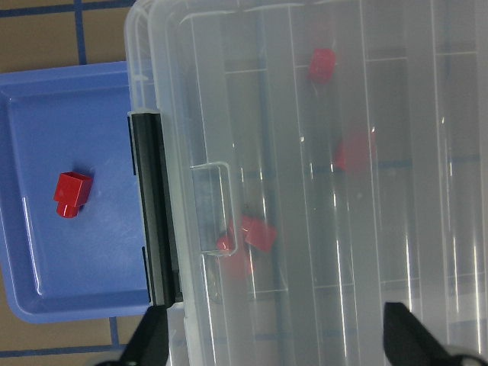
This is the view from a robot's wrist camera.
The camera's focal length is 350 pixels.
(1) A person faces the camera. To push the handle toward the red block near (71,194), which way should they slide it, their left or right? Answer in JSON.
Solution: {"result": "right"}
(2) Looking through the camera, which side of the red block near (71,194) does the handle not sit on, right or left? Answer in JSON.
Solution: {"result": "left"}
